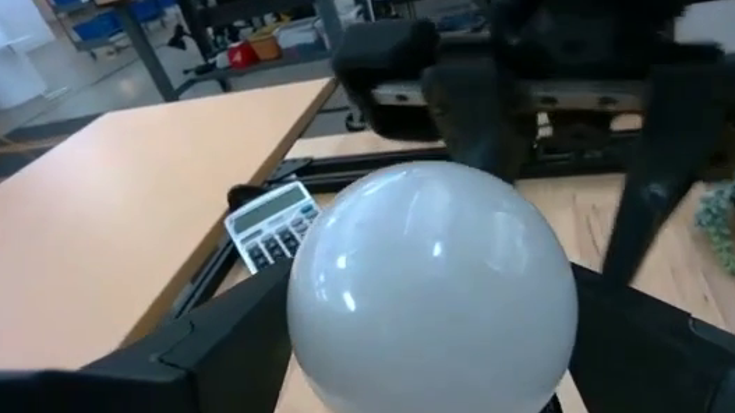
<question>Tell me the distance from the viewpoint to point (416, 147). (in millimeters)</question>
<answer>703 millimeters.</answer>
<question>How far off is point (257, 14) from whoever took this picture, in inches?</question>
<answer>115.1 inches.</answer>
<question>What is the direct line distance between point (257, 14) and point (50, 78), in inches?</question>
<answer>122.5 inches.</answer>
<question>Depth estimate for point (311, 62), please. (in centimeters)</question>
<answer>274.3 centimeters.</answer>
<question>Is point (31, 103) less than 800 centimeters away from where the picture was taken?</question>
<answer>Yes.</answer>
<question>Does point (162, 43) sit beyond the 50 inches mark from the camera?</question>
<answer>Yes.</answer>
